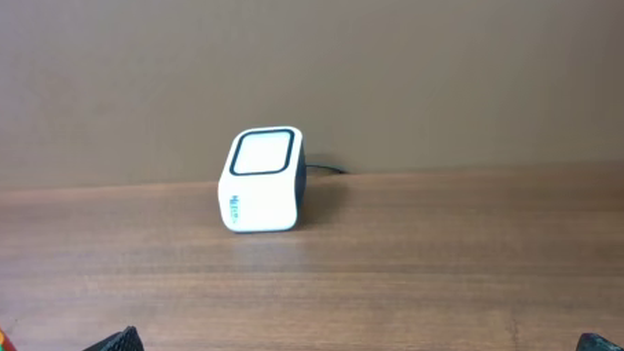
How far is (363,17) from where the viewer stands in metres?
0.552

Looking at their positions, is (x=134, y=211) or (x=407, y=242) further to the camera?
(x=134, y=211)

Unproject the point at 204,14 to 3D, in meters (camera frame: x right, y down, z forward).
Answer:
(-0.136, -0.205, 0.593)

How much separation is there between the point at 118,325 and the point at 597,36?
60.1 cm

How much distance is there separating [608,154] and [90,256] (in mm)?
660

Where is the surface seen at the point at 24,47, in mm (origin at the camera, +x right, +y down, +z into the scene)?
(-397, -177, 664)

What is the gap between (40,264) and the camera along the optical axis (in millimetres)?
534

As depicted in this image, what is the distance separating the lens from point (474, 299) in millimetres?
366

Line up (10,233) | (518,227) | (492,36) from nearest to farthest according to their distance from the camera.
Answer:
1. (518,227)
2. (492,36)
3. (10,233)

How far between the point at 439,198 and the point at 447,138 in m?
0.100

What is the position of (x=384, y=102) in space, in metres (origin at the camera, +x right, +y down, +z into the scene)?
(0.098, -0.097, 0.592)

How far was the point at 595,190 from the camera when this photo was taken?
1.636ft

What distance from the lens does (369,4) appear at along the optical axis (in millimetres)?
545

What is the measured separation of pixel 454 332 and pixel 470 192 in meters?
0.245

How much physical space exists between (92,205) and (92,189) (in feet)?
0.236

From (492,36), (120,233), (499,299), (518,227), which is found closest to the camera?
(499,299)

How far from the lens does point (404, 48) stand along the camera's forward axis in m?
0.557

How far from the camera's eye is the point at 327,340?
0.351 metres

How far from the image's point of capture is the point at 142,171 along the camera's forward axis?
71.4 cm

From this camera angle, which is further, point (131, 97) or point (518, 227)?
point (131, 97)

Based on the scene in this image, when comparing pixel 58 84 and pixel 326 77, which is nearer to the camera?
pixel 326 77

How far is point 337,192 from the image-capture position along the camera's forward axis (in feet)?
1.952

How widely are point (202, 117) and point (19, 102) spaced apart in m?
0.281
